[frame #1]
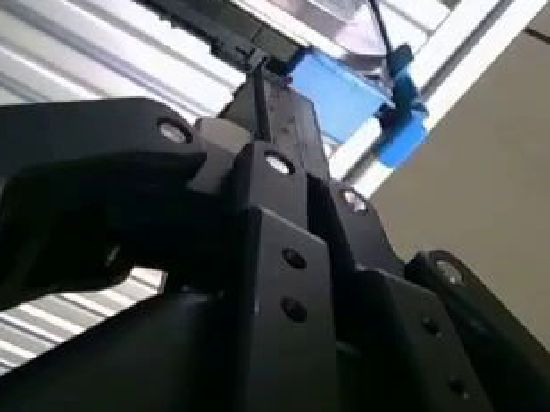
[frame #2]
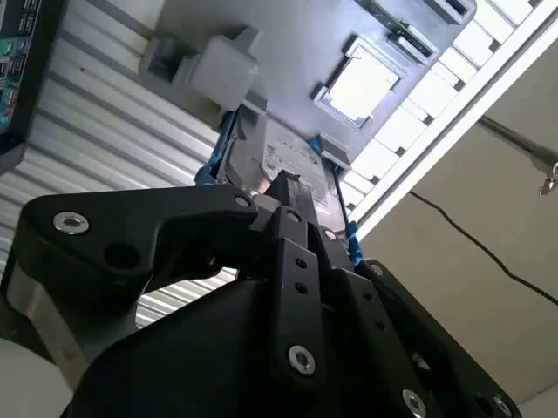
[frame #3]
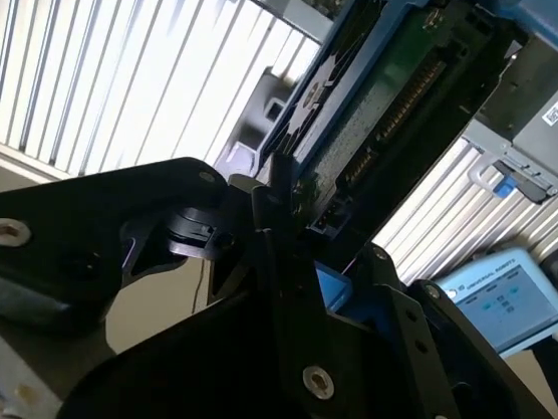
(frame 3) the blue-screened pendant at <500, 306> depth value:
614 millimeters.
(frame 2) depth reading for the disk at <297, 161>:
283 millimeters.
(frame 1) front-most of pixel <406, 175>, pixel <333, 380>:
Pixel <333, 380>.
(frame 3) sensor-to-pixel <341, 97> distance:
138 millimeters.
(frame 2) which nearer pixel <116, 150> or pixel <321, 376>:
Pixel <321, 376>.
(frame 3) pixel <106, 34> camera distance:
466 millimeters.
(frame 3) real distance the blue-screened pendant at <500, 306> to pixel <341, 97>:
611 millimeters.
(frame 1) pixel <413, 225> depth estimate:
1457 millimeters.
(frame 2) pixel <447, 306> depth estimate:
1658 millimeters.
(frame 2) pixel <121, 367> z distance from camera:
56 millimeters.
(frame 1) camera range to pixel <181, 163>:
108 millimeters.
